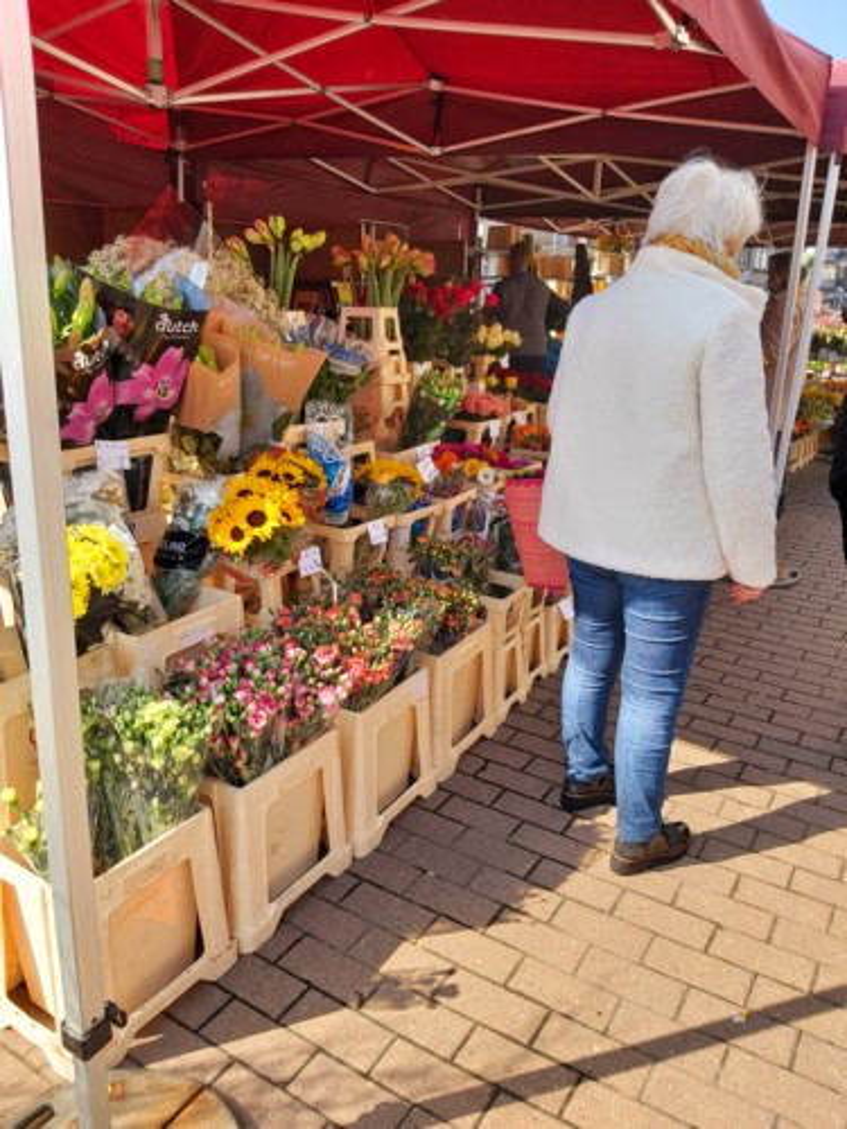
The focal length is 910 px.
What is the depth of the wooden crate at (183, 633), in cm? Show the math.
Edge pixels: (113, 665), (242, 602)
Real span ≈ 37.7 cm
Apparent span = √((242 − 113)² + (665 − 602)²) = 144 px
Depth = focal length × real span ÷ apparent span = 910 × 37.7 ÷ 144 = 238.2 cm
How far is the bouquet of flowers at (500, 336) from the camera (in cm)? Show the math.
Edge pixels: (472, 341), (521, 341)
Real span ≈ 26.0 cm
Apparent span = 521 − 472 = 49 px
Depth = focal length × real span ÷ apparent span = 910 × 26.0 ÷ 49 = 482.9 cm
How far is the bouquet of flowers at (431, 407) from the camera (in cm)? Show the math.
Edge pixels: (439, 366), (415, 447)
Real span ≈ 36.0 cm
Apparent span = √((439 − 415)² + (447 − 366)²) = 84 px
Depth = focal length × real span ÷ apparent span = 910 × 36.0 ÷ 84 = 390.0 cm
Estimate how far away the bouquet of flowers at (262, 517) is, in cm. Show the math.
Edge pixels: (206, 521), (306, 520)
Real span ≈ 27.9 cm
Apparent span = √((306 − 206)² + (521 − 520)²) = 100 px
Depth = focal length × real span ÷ apparent span = 910 × 27.9 ÷ 100 = 253.9 cm
